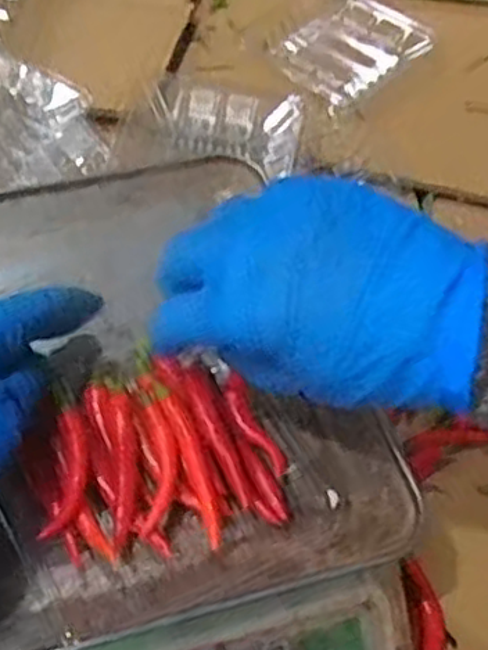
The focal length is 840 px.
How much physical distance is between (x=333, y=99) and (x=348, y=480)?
1.258ft

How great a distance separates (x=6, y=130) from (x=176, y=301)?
34.7 cm

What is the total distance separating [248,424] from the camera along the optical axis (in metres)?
0.379

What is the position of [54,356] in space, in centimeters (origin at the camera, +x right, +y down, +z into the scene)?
(-9.1, 1.5, 39.4)

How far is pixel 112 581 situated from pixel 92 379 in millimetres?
94

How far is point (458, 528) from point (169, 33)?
0.455 m

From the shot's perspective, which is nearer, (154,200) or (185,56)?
(154,200)

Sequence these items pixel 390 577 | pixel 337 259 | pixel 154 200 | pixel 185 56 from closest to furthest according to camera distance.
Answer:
pixel 337 259
pixel 390 577
pixel 154 200
pixel 185 56

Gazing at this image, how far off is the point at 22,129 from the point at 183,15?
7.43 inches

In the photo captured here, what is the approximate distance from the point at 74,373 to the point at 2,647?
0.131m

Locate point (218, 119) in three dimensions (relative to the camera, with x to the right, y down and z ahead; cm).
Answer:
(-2.0, -15.0, 62.4)

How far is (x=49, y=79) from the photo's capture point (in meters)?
0.624

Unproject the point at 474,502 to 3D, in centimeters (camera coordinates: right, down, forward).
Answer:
(13.6, 10.6, 51.8)

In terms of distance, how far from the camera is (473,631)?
477mm

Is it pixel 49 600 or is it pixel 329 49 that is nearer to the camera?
pixel 49 600

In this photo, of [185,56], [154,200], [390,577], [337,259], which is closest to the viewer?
[337,259]

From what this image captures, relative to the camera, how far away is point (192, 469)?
0.360 m

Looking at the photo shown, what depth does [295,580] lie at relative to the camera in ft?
1.145

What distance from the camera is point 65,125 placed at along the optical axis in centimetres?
61.7

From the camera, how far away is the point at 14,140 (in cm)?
60.5

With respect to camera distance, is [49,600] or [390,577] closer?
[49,600]

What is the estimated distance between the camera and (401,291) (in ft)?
0.963

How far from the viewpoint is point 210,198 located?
46.3 cm
